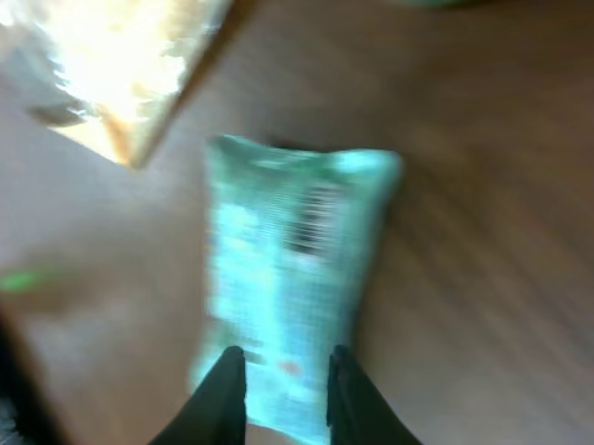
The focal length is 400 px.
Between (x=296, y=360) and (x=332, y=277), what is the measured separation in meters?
0.033

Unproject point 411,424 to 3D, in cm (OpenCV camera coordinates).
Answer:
(4.6, 8.2, 16.5)

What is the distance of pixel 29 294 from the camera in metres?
0.302

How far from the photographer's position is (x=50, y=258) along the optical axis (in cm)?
28.0

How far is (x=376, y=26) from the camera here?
0.486 feet

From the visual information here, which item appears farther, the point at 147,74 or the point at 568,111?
the point at 147,74

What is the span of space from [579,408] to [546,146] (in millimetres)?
87

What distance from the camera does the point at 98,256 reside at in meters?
0.251

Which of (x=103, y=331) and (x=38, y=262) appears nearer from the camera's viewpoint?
(x=103, y=331)

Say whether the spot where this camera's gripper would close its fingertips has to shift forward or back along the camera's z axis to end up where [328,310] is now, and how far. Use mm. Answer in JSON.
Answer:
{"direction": "forward", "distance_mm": 41}

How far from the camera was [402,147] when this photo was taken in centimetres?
15.0

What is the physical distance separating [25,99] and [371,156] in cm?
22.1

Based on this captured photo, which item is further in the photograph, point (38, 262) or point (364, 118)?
point (38, 262)

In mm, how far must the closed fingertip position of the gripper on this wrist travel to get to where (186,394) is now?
162

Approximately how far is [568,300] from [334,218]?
8.0cm

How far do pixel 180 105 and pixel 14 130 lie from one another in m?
0.166

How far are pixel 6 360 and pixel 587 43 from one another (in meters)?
0.431

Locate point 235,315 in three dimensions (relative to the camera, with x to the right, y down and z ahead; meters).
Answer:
(-0.023, 0.035, 0.150)

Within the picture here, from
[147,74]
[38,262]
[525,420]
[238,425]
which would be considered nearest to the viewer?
[238,425]

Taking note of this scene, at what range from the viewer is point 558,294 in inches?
5.25

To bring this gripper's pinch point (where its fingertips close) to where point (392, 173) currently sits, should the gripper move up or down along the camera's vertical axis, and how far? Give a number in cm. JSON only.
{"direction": "up", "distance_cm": 5.3}

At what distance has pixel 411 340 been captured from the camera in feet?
0.524

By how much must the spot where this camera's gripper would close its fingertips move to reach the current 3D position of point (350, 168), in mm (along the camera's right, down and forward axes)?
(21, -52, 35)

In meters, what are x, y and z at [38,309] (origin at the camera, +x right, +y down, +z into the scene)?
(-0.198, 0.067, 0.298)

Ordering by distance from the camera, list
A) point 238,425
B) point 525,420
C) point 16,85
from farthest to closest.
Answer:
1. point 16,85
2. point 525,420
3. point 238,425

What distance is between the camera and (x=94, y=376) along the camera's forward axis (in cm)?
27.5

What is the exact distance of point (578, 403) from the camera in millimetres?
135
